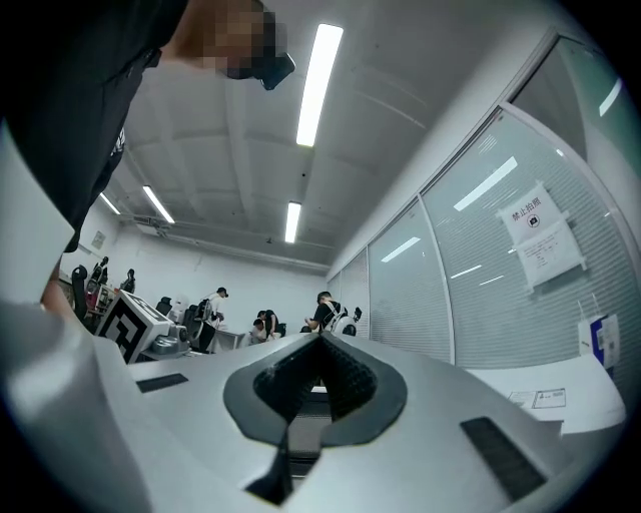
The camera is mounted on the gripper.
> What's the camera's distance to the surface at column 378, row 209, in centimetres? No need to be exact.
About 203 centimetres
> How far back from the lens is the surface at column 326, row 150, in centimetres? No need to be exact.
About 207 centimetres
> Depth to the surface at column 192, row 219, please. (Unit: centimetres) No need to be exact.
About 350 centimetres
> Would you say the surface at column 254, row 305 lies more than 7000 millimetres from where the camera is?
No
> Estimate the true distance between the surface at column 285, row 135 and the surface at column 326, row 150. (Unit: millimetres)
About 661 millimetres
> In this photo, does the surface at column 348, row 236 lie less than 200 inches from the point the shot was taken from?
Yes
